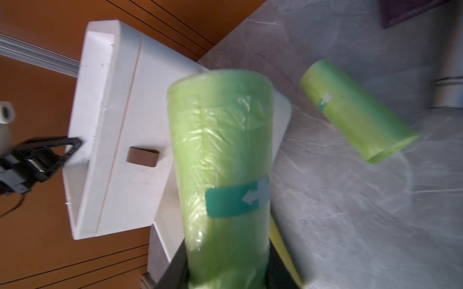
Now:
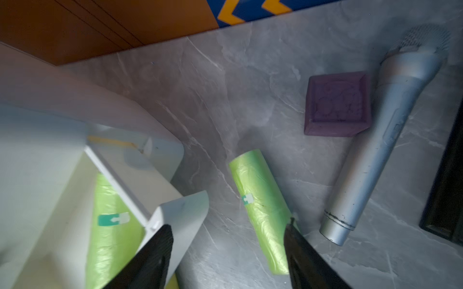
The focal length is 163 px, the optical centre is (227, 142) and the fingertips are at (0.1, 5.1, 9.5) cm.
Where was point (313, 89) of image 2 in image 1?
out of view
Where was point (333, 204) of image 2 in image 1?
[441, 67]
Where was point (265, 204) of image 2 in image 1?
[345, 94]
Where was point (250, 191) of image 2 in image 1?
[326, 91]
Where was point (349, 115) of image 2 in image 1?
out of view
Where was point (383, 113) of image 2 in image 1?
out of view
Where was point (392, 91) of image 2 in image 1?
out of view
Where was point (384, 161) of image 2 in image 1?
out of view
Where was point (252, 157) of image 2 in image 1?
[321, 64]
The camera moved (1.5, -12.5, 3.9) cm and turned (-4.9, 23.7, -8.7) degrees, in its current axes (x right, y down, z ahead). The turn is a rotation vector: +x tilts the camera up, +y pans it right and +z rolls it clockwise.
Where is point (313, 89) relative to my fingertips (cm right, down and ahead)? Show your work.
Same point in image 1: out of view, so can't triangulate
Estimated depth ~ 18.8 cm
Right of the camera ~ 10.0 cm
Down from the camera ~ -5.7 cm
Offset = (right, down, depth) - fingertips = (10.0, -5.7, 18.8) - (0.1, 5.1, 9.5) = (9.9, -10.8, 9.3) cm
Would closing now pinch that exact spot? no
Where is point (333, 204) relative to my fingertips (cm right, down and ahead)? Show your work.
Same point in image 1: (441, 67)
Lens distortion: small, but non-square pixels can throw off triangulation
Estimated depth ~ 19.0 cm
Right of the camera ~ 12.4 cm
Down from the camera ~ 6.8 cm
Offset = (right, down, depth) - fingertips = (12.4, 6.8, 19.0) - (0.1, 5.1, 9.5) = (12.3, 1.7, 9.5) cm
Would closing now pinch that exact spot? no
